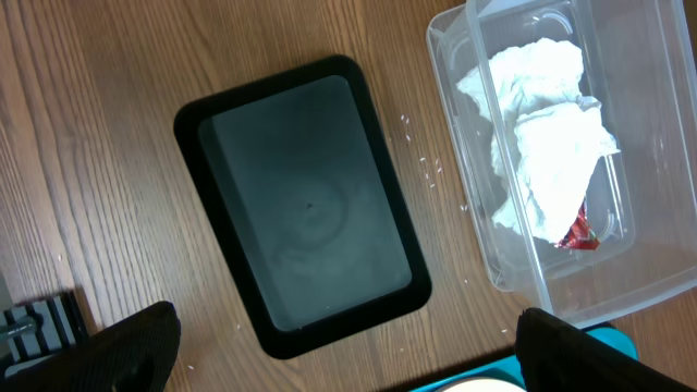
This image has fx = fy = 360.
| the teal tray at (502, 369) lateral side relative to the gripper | right |
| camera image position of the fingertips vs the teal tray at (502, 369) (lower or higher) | higher |
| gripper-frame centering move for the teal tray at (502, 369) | right by 0.187 m; down by 0.306 m |
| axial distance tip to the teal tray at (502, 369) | 0.222 m |
